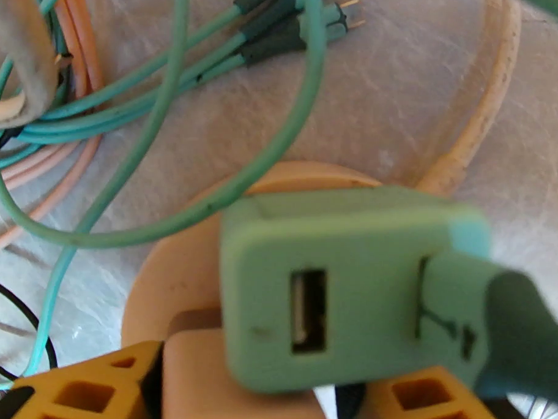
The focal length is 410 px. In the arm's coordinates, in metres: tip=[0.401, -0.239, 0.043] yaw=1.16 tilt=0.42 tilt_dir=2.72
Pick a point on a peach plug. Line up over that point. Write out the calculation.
Peach plug: at (236, 390)
Where the gripper would land: (220, 338)
Offset right in the picture ≈ 0.003 m
Offset up in the picture ≈ 0.008 m (measured parallel to the ground, though from here the point appears below the landing spot)
Picture right, in the arm's axes = (cos(yaw), sin(yaw)) = (cos(1.16), sin(1.16)) = (0.399, 0.917)
Picture up, in the arm's axes = (-sin(yaw), cos(yaw)) = (-0.917, 0.399)
Move = offset right · picture right + offset up · picture up = 0.003 · (0.399, 0.917) + 0.008 · (-0.917, 0.399) = (-0.006, 0.006) m
Target = tip + move = (0.401, -0.239) + (-0.006, 0.006) = (0.395, -0.233) m
Length of the move = √((-0.006)² + 0.006²) = 0.008 m
Lined up to begin with (within 0.02 m)? 0.008 < 0.02, so yes
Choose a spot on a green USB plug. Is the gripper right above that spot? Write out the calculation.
Green USB plug: at (352, 291)
Where the gripper would land: (220, 338)
Offset right in the picture ≈ 0.018 m
Offset up in the picture ≈ 0.029 m
Picture right, in the arm's axes = (cos(yaw), sin(yaw)) = (cos(1.16), sin(1.16)) = (0.399, 0.917)
Picture up, in the arm's axes = (-sin(yaw), cos(yaw)) = (-0.917, 0.399)
Move = offset right · picture right + offset up · picture up = 0.018 · (0.399, 0.917) + 0.029 · (-0.917, 0.399) = (-0.019, 0.028) m
Target = tip + move = (0.401, -0.239) + (-0.019, 0.028) = (0.382, -0.211) m
Length of the move = √((-0.019)² + 0.028²) = 0.034 m
Lined up (within 0.02 m)? 0.034 ≥ 0.02, so no
